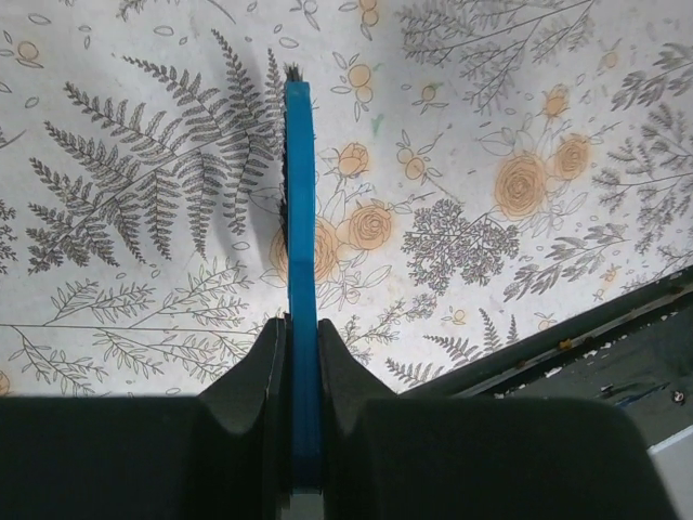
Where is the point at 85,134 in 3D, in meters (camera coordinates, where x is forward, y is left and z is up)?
(0.207, 0.122, 0.058)

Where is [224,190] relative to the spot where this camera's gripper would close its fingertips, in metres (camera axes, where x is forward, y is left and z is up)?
(0.089, 0.050, 0.056)

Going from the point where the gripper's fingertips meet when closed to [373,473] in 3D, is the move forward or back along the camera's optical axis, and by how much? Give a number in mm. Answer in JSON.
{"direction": "back", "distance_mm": 116}

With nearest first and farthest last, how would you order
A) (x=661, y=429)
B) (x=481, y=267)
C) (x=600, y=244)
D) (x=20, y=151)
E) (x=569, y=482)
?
(x=569, y=482), (x=20, y=151), (x=481, y=267), (x=600, y=244), (x=661, y=429)

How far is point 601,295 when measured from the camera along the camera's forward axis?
356 millimetres

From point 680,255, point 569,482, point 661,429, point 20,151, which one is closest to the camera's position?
point 569,482

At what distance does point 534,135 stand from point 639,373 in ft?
0.737

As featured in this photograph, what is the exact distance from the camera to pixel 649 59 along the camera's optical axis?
0.320 m

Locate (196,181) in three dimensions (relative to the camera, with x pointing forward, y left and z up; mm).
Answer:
(231, 76, 40)

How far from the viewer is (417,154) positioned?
274mm

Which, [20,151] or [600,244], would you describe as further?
[600,244]

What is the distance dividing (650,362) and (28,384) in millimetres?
441

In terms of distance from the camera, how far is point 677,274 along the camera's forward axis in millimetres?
388

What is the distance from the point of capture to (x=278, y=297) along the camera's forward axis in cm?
26.2

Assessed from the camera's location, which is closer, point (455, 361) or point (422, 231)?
point (422, 231)

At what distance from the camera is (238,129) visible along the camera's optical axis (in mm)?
233

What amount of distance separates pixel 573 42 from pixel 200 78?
0.741ft

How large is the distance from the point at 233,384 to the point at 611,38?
330 millimetres

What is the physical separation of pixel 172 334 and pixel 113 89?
0.125 m

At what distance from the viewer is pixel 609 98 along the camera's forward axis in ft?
1.034

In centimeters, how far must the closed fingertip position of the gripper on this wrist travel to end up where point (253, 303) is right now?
11.5

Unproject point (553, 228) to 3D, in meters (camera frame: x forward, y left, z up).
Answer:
(0.324, -0.138, 0.021)

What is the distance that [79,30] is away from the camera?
0.648 feet

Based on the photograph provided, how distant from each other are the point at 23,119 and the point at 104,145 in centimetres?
3.5

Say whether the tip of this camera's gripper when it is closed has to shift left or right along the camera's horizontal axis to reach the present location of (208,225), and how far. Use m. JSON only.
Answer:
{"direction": "left", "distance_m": 0.058}

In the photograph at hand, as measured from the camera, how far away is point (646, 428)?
406 mm

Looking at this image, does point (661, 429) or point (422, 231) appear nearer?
point (422, 231)
